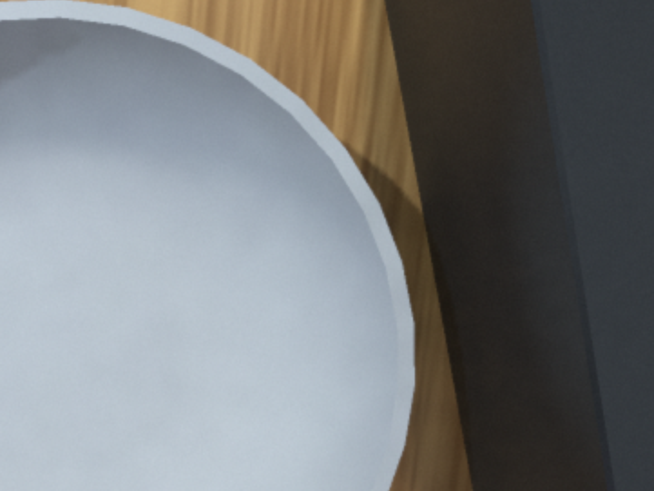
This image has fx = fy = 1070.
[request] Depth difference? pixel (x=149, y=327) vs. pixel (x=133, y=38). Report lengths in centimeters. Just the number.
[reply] 3.0
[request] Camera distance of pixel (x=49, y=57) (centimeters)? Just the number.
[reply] 18.7
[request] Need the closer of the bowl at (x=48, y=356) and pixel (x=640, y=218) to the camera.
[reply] pixel (x=640, y=218)
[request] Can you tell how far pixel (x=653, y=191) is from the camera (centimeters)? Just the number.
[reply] 15.1
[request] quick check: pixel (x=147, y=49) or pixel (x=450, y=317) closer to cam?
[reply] pixel (x=147, y=49)
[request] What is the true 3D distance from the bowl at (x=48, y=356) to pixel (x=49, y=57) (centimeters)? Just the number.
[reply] 6.0
